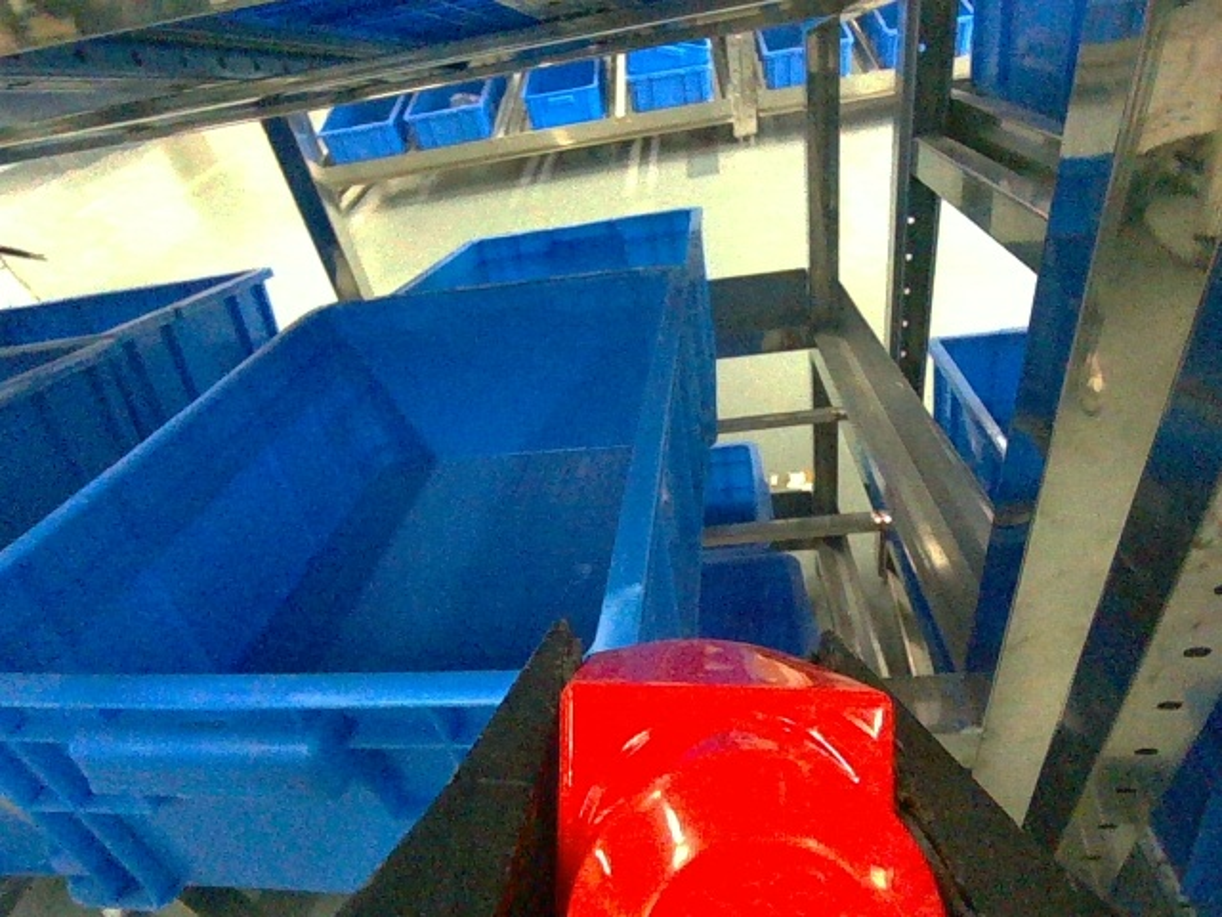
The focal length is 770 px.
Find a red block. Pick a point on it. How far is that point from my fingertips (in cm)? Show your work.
Where the fingertips would meet: pixel (690, 650), depth ≈ 10.1 cm
Red block: pixel (728, 768), depth ≈ 6.6 cm
Ahead = object depth − fingertip depth = 6.6 − 10.1 = -3.5 cm
Right of the fingertips ≈ 0.0 cm
Down from the fingertips ≈ 0.2 cm
Straight-line distance = √(ahead² + right² + down²) = √((-3.5)² + 0.0² + 0.2²) = 3.5 cm
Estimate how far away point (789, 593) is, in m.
0.932
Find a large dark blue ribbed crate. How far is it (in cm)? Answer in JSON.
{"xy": [100, 367], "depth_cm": 78.5}
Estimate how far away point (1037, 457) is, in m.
0.302
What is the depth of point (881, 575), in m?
1.281
